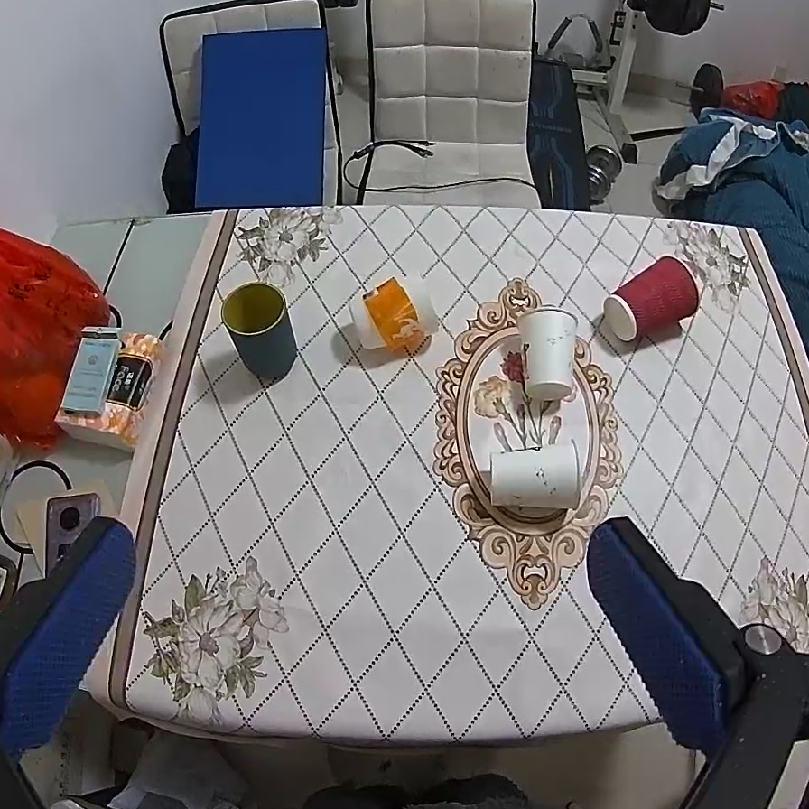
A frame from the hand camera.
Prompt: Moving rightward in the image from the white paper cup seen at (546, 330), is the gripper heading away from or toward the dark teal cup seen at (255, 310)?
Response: away from

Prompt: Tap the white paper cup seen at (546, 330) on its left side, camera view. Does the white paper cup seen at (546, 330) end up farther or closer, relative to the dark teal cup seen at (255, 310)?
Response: farther

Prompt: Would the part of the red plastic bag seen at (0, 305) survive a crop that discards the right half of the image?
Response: yes

